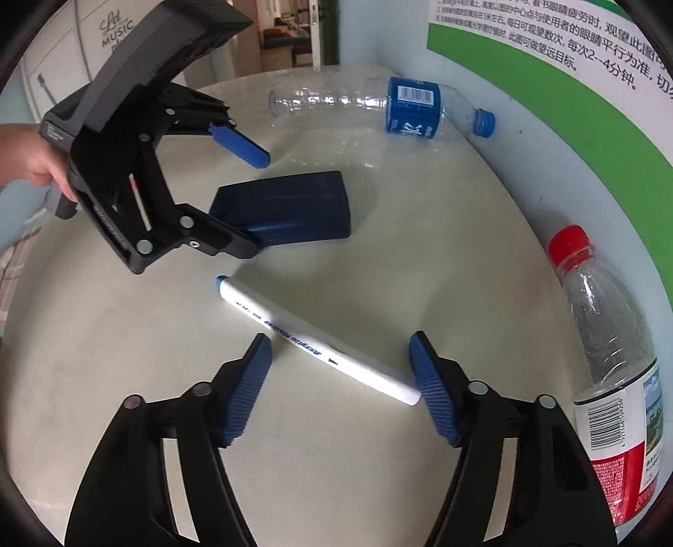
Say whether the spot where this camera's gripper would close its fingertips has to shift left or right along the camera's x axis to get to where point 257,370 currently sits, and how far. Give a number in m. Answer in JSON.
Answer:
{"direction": "left", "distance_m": 0.033}

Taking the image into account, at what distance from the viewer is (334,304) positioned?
0.133 metres

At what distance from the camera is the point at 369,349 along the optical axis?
120mm

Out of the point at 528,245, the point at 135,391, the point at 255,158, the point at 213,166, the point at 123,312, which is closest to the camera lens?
the point at 135,391

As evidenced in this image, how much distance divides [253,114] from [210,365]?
0.310 m

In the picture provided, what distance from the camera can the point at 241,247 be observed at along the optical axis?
0.141 meters

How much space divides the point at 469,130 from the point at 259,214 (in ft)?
0.735

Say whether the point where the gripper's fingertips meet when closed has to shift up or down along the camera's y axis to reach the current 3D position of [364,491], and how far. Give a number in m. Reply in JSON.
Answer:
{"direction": "down", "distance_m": 0.058}

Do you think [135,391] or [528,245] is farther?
[528,245]

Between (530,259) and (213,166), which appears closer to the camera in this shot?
(530,259)

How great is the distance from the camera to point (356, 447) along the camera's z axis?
0.094 meters

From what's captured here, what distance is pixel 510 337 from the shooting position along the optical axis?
11.8 cm

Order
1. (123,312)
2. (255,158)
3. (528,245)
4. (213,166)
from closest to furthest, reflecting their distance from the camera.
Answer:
(123,312) → (528,245) → (255,158) → (213,166)

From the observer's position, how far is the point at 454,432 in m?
0.058

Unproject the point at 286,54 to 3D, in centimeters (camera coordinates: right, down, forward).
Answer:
(-71.0, -287.1, 242.2)

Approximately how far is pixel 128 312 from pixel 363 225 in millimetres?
172

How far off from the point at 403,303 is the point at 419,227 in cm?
5.7

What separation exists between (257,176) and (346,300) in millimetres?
135

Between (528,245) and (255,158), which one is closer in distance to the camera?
(528,245)

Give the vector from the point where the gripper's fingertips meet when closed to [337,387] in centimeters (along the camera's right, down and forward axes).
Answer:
(-0.3, 1.5, -1.9)

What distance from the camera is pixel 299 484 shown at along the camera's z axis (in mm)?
84

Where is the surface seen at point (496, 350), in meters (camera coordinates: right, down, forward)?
(0.083, 0.041, 0.115)

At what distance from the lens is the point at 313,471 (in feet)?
0.289

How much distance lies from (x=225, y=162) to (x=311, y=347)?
0.656 feet

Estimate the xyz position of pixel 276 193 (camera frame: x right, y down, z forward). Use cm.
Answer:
(-4.1, -5.0, 15.4)

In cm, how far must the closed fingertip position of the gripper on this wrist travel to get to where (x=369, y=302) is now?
2.6

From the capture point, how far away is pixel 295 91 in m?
0.207
